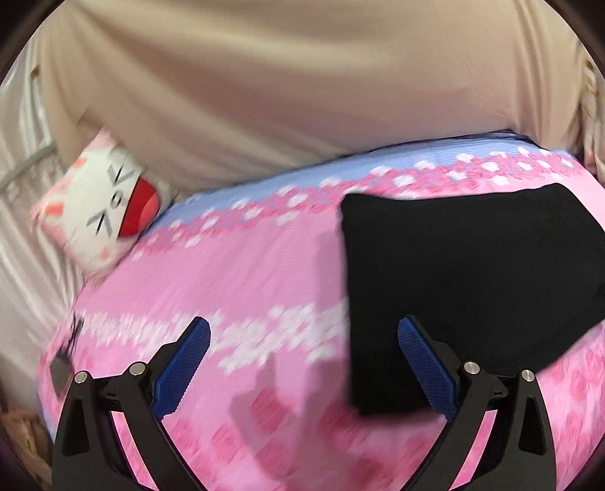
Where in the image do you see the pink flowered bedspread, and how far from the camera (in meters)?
[241, 272], 0.296 meters

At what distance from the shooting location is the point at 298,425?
0.449 feet

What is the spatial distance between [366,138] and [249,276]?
352 millimetres

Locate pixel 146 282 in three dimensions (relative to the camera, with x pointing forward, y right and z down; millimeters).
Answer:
(356, -287, 54)

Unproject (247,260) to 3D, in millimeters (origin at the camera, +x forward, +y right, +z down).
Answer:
(314, -76, 10)

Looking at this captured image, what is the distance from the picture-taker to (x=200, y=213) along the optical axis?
518 mm

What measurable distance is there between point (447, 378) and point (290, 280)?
0.210m

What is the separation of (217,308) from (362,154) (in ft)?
1.383

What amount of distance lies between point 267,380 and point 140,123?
0.604 m

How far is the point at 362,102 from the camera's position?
0.340 m

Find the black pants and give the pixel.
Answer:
(465, 272)

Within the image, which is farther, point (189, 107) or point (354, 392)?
point (189, 107)

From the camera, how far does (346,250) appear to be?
0.829 feet

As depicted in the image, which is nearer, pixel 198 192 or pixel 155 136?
pixel 155 136

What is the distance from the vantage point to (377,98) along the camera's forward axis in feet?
1.077

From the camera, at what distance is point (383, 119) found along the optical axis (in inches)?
14.44

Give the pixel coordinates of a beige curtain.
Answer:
(302,94)

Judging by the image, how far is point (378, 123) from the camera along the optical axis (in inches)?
14.90

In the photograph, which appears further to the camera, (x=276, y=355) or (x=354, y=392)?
(x=276, y=355)

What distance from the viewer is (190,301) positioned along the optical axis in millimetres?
279
